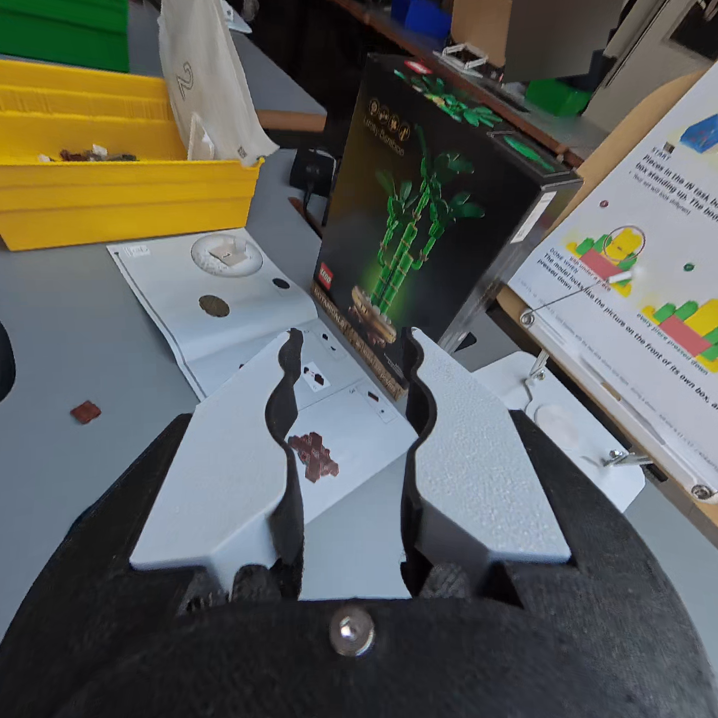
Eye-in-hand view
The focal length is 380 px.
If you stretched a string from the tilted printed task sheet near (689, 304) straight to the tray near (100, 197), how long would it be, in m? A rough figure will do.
0.56
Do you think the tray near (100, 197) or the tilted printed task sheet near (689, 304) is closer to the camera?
tilted printed task sheet
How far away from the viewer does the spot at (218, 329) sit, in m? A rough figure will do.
0.41
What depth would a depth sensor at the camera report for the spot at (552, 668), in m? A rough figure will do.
0.05
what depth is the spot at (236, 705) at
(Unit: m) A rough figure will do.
0.04
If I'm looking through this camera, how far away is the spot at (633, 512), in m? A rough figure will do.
0.45
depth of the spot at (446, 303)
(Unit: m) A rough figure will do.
0.34
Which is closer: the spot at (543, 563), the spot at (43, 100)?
spot at (543, 563)
